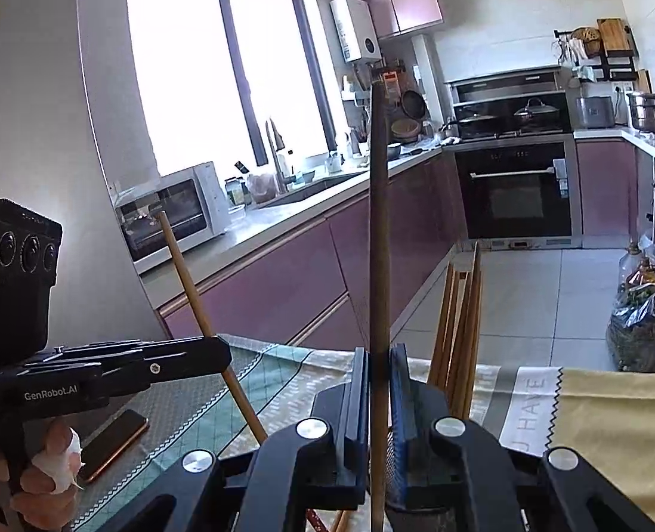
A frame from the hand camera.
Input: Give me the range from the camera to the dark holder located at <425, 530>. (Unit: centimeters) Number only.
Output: 19.8
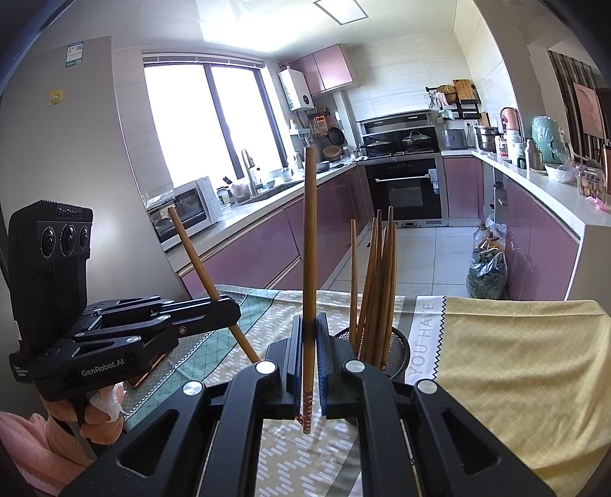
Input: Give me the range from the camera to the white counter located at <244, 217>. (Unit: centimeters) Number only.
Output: 107.2
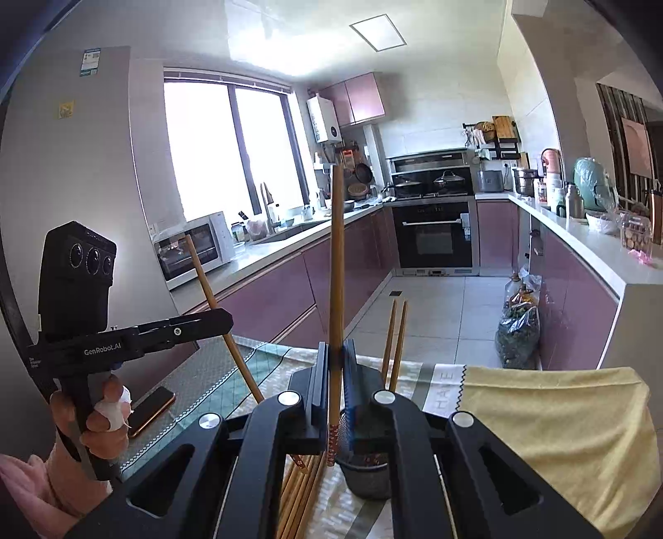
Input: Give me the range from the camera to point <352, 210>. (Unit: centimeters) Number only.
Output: 218.3
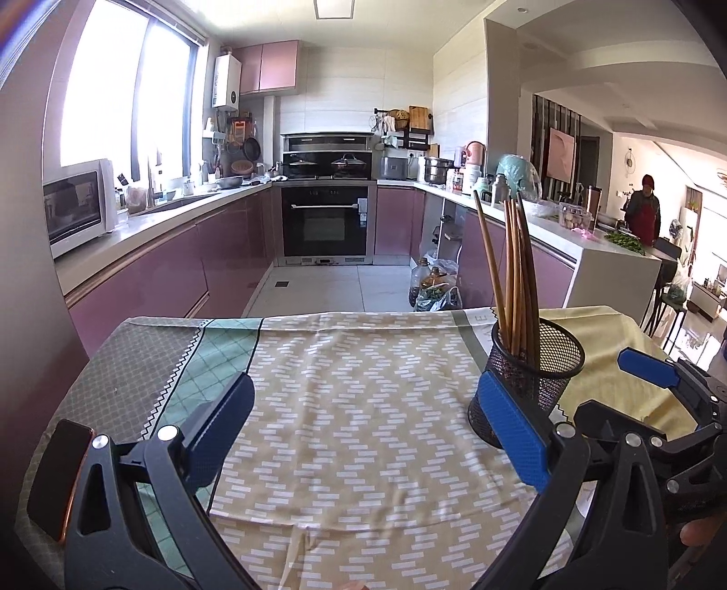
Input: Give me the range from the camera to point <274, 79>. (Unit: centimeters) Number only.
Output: 198.6
